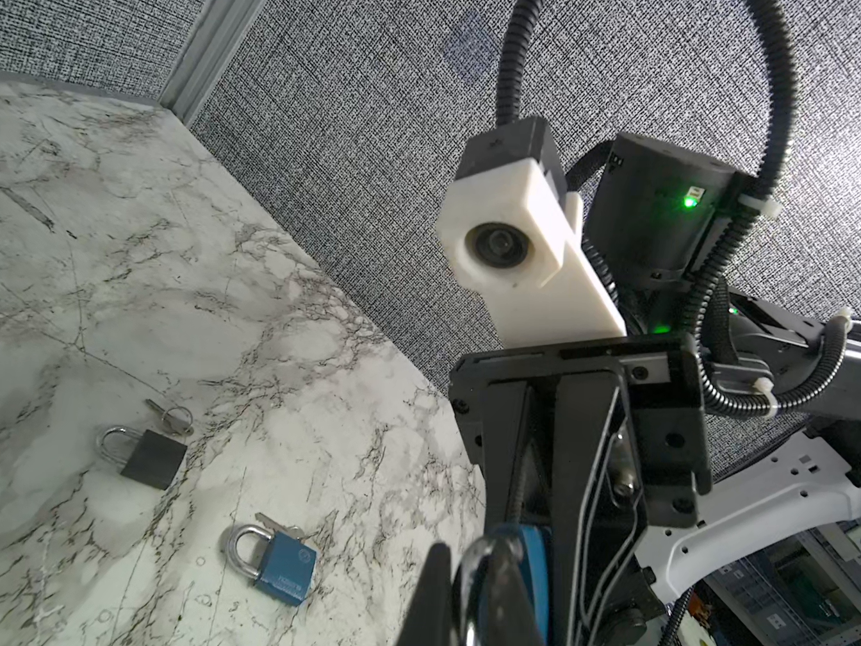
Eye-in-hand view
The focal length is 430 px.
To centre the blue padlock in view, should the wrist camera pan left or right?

left

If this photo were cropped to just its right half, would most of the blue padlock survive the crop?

no

